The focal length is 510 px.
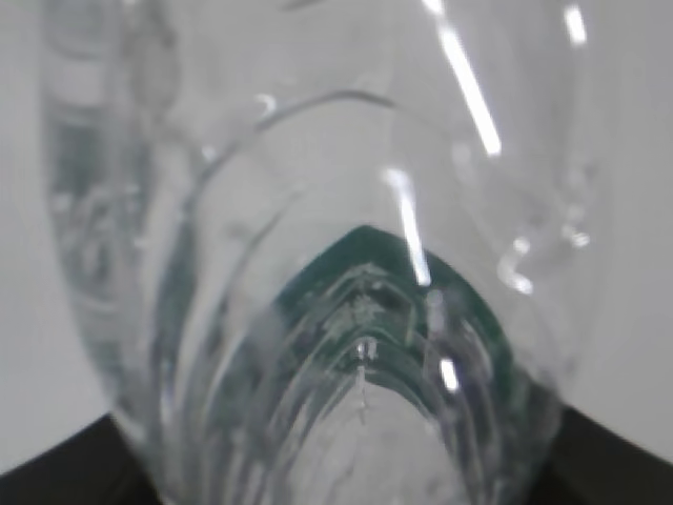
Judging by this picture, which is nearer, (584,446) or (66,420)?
(584,446)

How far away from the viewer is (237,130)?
0.344m

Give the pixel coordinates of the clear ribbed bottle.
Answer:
(337, 210)

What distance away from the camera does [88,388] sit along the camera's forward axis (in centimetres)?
37.3

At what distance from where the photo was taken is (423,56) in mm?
357

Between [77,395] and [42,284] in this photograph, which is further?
[77,395]

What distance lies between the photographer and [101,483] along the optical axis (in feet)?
0.206

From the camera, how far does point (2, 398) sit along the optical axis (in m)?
0.306

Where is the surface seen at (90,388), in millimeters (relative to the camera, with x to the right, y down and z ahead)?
(-178, 111, 374)

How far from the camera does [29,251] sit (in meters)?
0.298

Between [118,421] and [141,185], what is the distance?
0.914 ft

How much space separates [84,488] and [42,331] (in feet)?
0.991

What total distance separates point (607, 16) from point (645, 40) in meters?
0.029

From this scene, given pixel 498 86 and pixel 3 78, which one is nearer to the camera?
pixel 3 78

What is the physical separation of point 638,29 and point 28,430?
0.468m

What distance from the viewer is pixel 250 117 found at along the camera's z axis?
34.6 cm

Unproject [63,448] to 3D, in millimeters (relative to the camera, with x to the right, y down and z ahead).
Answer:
(-38, 30, 72)

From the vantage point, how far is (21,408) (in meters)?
0.321
